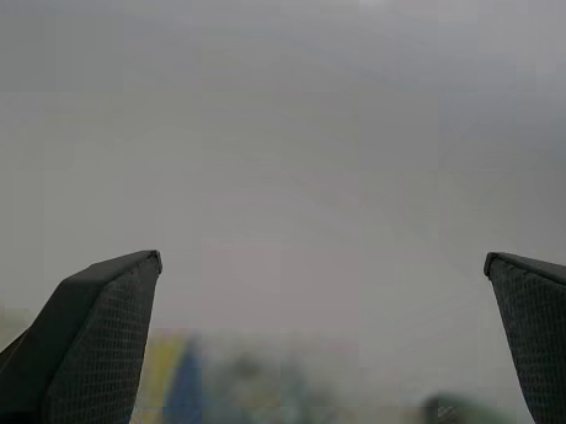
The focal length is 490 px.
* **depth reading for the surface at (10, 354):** 65 millimeters
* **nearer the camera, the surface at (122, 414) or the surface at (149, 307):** the surface at (122, 414)
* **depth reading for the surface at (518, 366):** 93 millimeters
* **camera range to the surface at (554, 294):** 80 millimeters
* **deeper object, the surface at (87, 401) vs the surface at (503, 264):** the surface at (503, 264)
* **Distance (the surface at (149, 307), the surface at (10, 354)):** 37 millimeters
